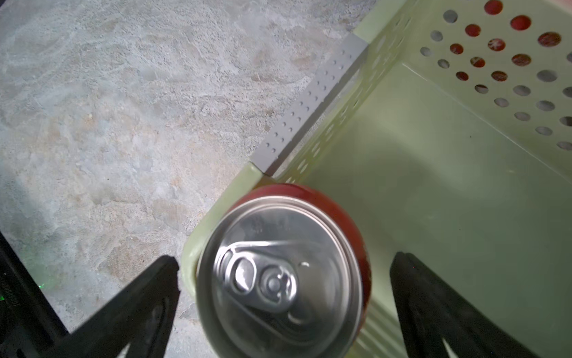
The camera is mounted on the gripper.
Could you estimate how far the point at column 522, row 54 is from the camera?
13.2 cm
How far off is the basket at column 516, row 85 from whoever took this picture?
14.5 cm
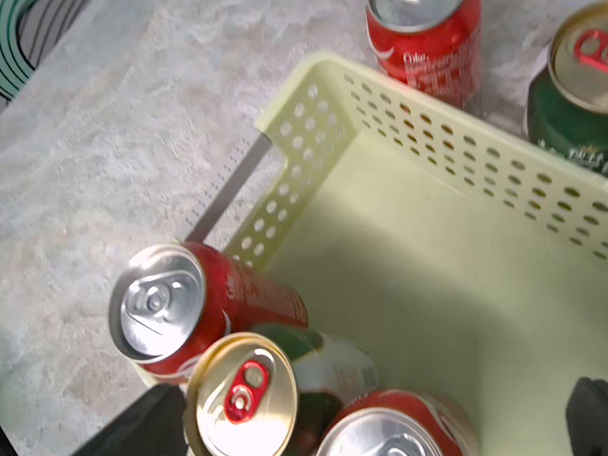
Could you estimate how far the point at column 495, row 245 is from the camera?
24.8 cm
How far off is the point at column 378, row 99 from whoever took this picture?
24.2 cm
